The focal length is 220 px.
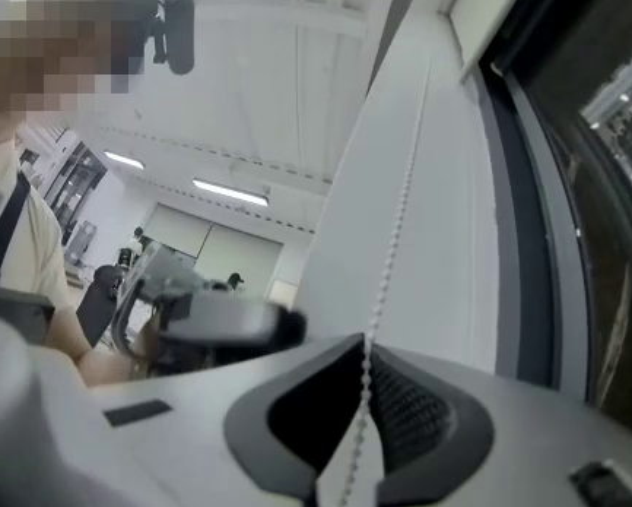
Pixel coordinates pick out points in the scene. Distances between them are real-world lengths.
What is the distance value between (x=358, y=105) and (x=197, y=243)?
400.9 cm

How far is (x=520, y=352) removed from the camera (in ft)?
0.495

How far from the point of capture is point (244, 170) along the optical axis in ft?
8.716

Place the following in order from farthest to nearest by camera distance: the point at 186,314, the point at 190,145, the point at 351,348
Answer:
the point at 190,145 > the point at 186,314 > the point at 351,348

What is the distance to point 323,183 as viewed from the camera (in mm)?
2565

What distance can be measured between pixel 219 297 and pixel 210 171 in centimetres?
355.4

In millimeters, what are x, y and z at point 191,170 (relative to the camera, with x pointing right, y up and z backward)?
(-2013, 1253, -3280)

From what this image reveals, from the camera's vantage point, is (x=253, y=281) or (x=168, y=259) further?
(x=253, y=281)

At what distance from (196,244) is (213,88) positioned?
10.296 ft

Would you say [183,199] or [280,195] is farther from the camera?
[183,199]

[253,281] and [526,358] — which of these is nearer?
[526,358]

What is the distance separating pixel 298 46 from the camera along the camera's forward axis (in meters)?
1.139

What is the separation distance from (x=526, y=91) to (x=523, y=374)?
1.527 feet

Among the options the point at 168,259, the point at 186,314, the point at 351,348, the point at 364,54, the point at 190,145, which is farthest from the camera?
the point at 190,145

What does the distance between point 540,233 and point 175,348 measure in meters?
0.396

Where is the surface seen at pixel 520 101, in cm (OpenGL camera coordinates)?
(35.2, 27.2, -22.9)

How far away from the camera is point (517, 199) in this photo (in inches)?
7.91

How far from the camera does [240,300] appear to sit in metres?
0.125

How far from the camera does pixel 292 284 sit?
150.51 inches

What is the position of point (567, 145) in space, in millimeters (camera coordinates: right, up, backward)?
(329, 142, -153)

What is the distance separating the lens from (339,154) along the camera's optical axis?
202.1cm

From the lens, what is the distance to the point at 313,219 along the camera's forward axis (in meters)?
3.694

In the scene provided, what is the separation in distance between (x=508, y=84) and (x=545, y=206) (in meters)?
0.302
